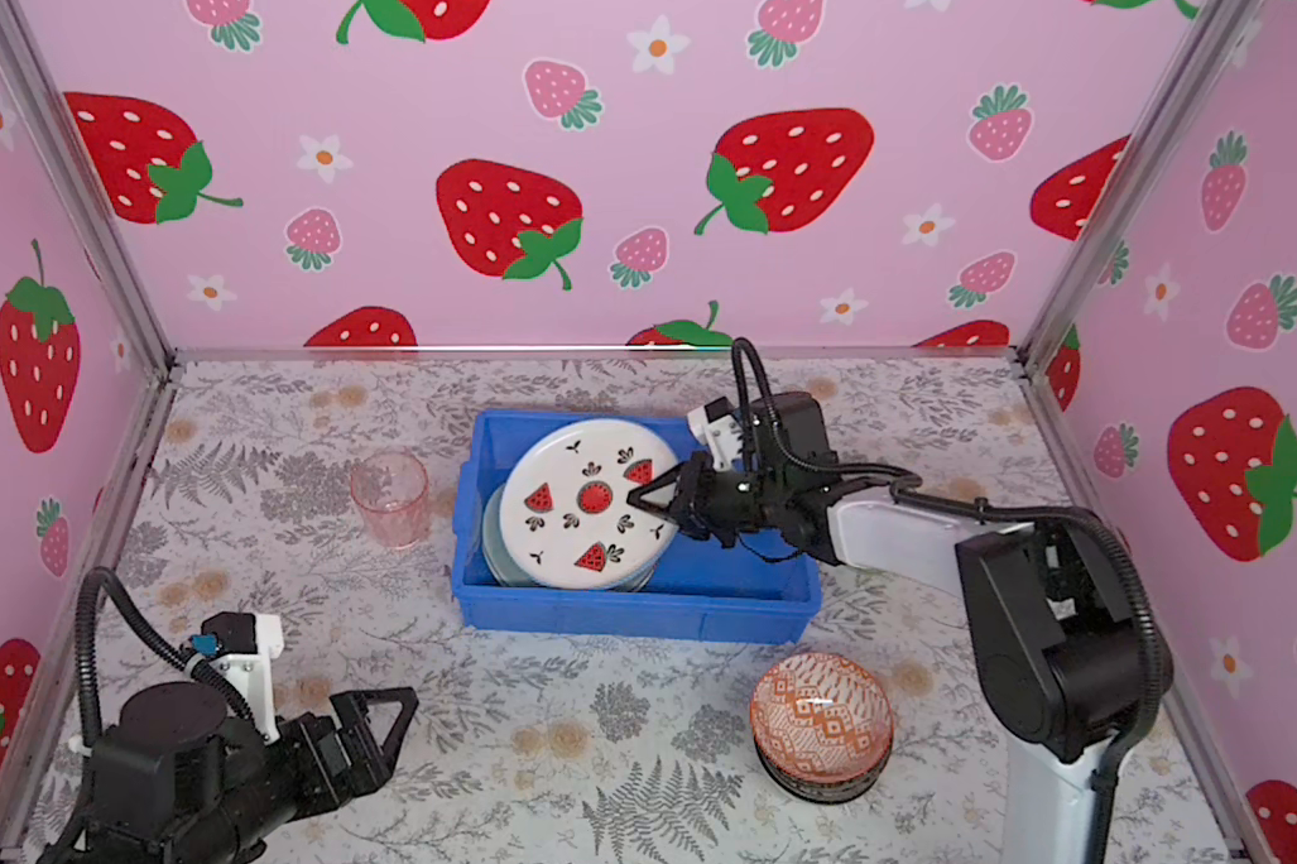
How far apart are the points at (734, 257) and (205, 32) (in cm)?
65.0
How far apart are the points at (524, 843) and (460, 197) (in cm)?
71.1
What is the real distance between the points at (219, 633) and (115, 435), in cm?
68.4
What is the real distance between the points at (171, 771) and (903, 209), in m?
1.000
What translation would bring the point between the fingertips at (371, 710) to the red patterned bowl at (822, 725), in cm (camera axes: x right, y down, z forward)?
38.4, 5.2, 13.0
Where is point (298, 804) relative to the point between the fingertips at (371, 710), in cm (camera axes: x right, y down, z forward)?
-2.9, 3.3, -10.0
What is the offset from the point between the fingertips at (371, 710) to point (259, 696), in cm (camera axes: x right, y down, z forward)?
-5.9, -3.4, -8.5
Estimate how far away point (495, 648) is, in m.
0.970
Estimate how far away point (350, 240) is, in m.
1.145
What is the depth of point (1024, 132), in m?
1.034
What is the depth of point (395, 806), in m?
0.869
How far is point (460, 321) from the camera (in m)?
1.244
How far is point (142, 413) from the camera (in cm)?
124.6
